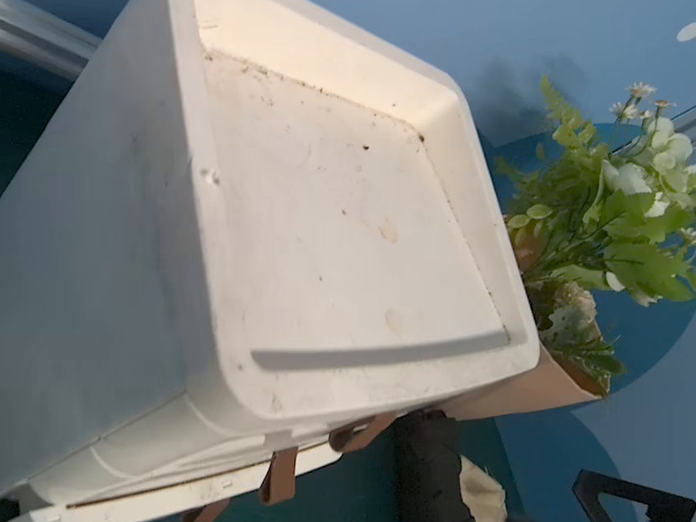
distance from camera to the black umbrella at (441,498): 59.9 cm
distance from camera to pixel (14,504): 33.0 cm
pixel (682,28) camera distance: 66.8 cm
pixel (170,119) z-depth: 20.4 cm
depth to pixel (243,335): 19.8 cm
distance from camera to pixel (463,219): 40.3 cm
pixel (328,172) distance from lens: 30.7 cm
